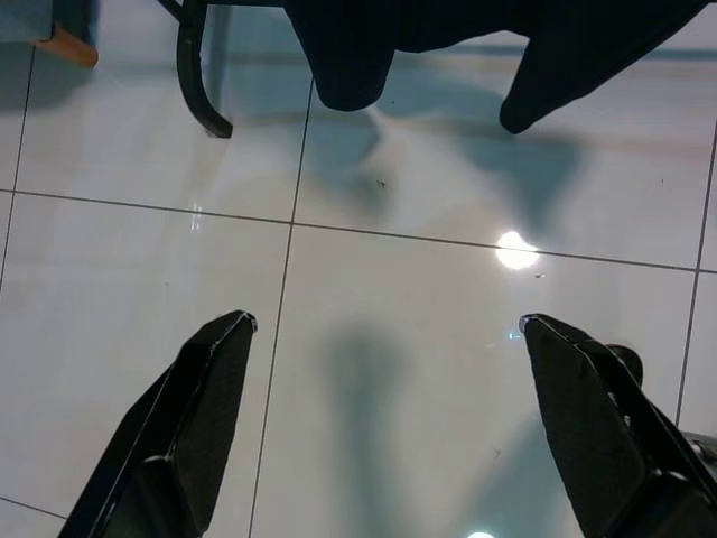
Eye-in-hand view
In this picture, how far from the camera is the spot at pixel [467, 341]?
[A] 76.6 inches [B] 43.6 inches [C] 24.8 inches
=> [C] 24.8 inches
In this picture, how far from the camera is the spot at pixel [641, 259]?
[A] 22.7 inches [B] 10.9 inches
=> [A] 22.7 inches
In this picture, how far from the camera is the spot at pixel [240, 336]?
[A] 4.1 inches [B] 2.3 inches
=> [A] 4.1 inches
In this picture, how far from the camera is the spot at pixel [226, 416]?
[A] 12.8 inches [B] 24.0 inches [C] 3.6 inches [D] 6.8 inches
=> [C] 3.6 inches
